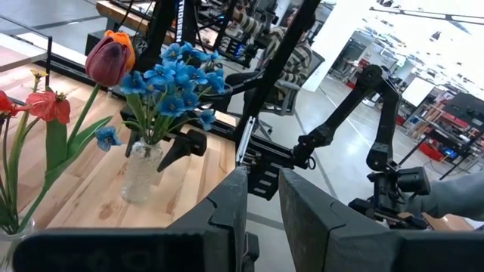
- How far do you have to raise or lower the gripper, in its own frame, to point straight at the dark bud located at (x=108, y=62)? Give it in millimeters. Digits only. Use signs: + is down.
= -44
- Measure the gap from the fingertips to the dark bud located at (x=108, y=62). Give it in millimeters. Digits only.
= 219
